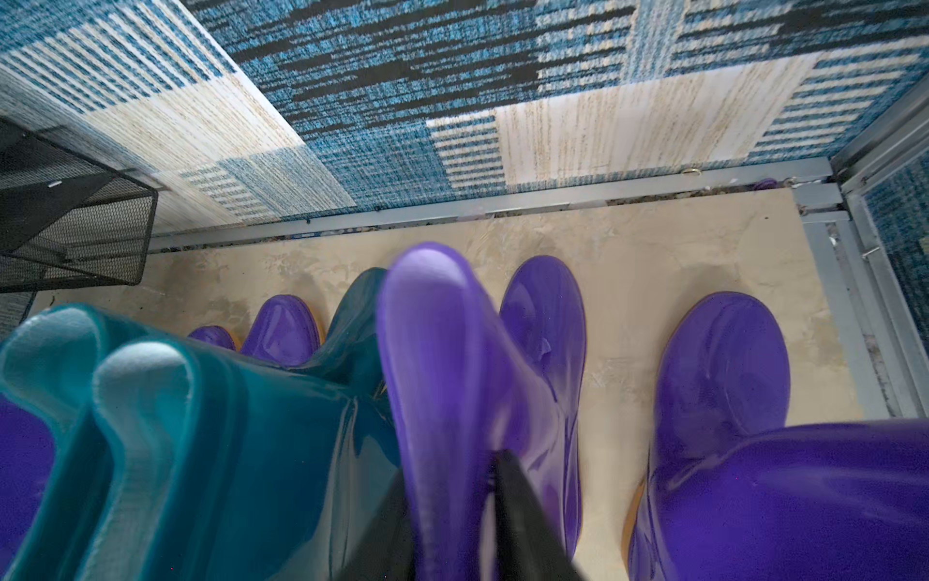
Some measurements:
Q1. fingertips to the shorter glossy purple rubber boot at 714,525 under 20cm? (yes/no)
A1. Yes.

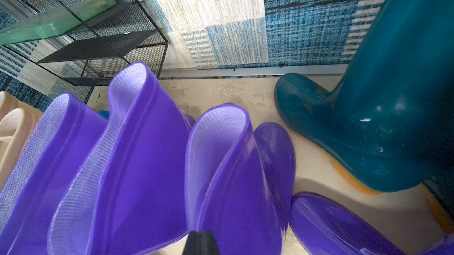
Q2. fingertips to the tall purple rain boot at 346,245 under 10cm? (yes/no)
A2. No.

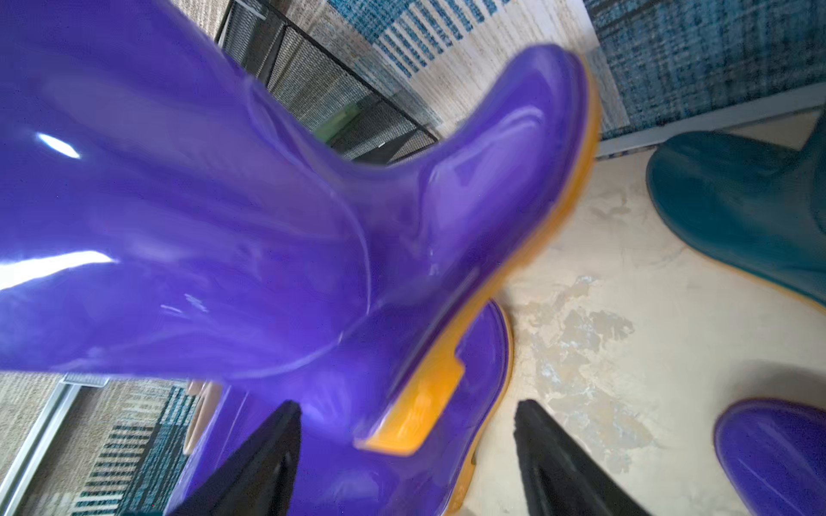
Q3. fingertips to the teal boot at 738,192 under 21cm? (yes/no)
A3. No.

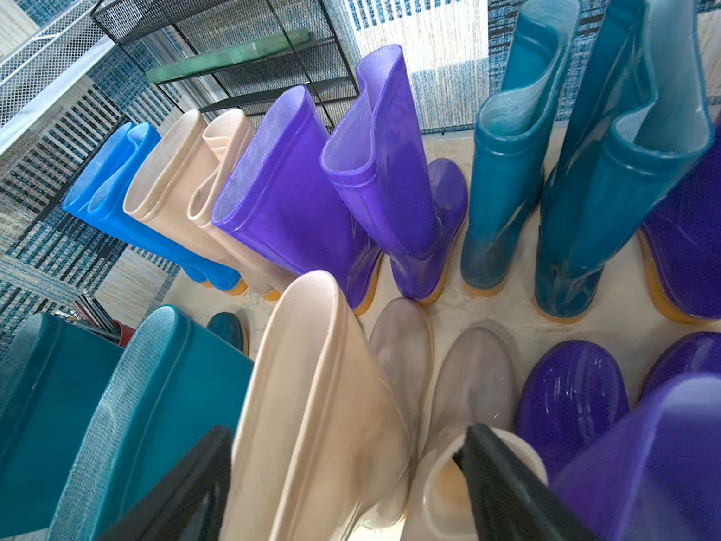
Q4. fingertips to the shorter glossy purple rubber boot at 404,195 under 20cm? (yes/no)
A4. No.

